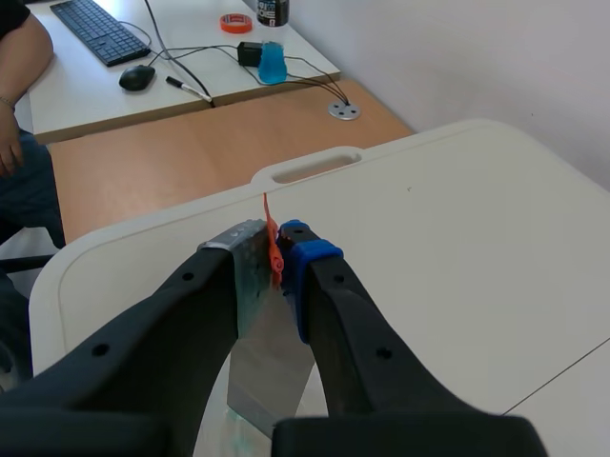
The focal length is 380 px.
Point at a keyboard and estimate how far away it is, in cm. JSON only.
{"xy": [96, 29], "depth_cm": 96.3}
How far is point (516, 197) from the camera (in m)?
0.395
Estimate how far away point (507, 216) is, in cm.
37.6
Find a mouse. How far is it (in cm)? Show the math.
Position in the image: (136, 77)
Endpoints: (119, 78), (152, 78)
Size in pixels = 152 - 119 = 33 px
True size ~ 6.9 cm
Depth = focal length * true size / size in pixels = 380 * 6.9 / 33 = 79.5 cm
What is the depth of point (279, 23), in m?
0.791
